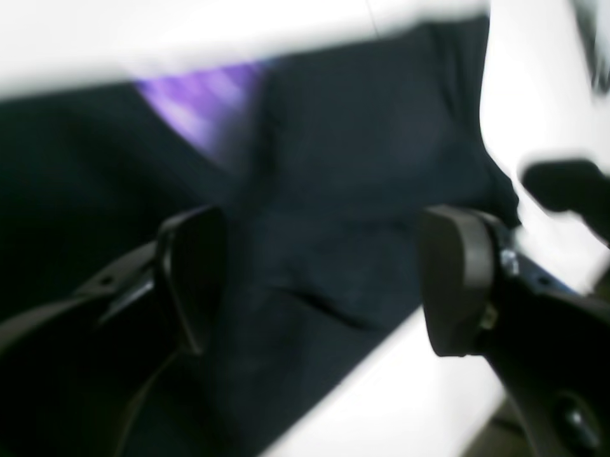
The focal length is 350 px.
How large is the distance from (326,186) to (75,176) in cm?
11.1

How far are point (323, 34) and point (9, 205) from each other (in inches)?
6.71

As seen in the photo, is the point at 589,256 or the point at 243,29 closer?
the point at 243,29

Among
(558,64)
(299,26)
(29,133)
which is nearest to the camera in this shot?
(29,133)

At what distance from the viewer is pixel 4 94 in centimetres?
13.5

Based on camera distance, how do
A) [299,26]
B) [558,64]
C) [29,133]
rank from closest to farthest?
[29,133] → [299,26] → [558,64]

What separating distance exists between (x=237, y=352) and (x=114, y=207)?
0.083 m

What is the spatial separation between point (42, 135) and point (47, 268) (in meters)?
0.051

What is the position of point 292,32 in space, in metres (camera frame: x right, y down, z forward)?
(-0.006, -0.107, 0.189)

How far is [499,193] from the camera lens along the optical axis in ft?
0.828

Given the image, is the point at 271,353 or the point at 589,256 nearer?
the point at 271,353

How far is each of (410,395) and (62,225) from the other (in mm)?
203

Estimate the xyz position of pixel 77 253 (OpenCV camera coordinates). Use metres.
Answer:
(-0.090, 0.010, 0.142)

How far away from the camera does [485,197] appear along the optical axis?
24.6 centimetres

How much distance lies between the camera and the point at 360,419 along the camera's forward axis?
0.192 metres

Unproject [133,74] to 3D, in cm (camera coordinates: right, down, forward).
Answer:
(-7.4, -6.7, 15.4)

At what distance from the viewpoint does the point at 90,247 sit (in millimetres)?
144

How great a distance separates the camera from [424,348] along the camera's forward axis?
0.707ft

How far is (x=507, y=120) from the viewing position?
26.9 cm

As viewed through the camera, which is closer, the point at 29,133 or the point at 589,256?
the point at 29,133

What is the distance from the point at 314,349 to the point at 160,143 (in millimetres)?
124

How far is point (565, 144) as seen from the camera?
30.9 cm

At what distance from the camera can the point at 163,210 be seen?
155 mm
